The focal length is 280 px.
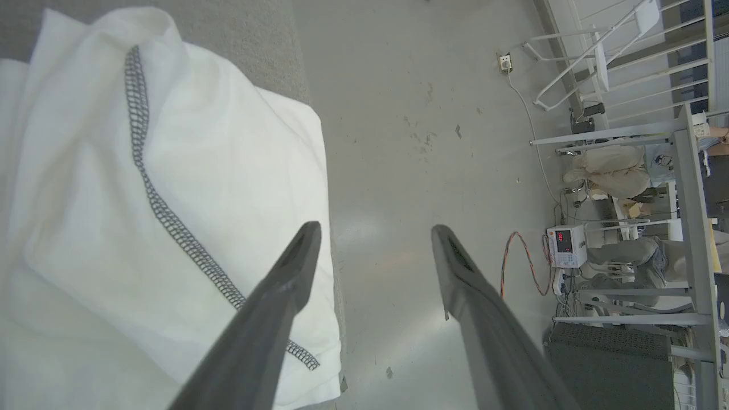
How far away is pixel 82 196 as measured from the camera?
0.135 metres

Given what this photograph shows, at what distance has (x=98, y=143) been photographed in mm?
142

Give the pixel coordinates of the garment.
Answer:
[142, 216]

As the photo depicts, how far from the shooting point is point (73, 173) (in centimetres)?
13.3

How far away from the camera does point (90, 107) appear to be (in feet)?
0.463

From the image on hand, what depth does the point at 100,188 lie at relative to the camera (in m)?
0.137

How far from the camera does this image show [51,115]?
12.9cm

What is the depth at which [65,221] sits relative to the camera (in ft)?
0.417

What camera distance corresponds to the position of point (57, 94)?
0.432 ft
